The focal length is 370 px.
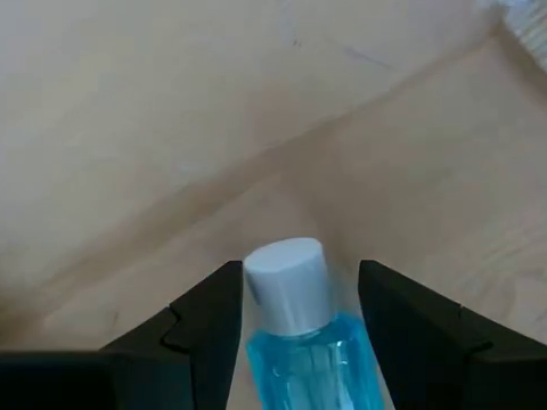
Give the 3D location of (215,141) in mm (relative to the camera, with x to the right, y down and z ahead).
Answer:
(-17, -18, 106)

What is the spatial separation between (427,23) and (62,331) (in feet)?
0.478

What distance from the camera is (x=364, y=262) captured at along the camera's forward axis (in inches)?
4.17

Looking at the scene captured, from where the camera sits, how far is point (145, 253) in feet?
0.375

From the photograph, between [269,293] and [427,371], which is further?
[269,293]

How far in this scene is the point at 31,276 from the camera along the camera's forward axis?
118 millimetres

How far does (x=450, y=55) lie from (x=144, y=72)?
0.083m

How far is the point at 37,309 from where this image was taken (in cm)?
12.0

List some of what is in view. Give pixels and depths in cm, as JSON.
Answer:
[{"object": "small teal bottle", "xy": [296, 343], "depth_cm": 10.8}, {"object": "white cap", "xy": [287, 279], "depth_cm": 10.2}]

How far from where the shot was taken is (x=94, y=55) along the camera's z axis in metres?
0.102

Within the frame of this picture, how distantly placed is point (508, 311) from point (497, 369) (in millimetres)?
74

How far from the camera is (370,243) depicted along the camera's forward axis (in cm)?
11.1

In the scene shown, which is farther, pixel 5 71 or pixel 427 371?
pixel 5 71

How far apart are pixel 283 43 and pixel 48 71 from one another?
67 mm

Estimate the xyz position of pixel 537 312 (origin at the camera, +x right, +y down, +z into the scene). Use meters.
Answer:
(0.080, 0.033, 0.113)

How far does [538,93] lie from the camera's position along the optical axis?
99 mm

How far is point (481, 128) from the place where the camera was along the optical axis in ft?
0.334

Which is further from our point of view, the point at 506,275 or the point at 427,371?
the point at 506,275
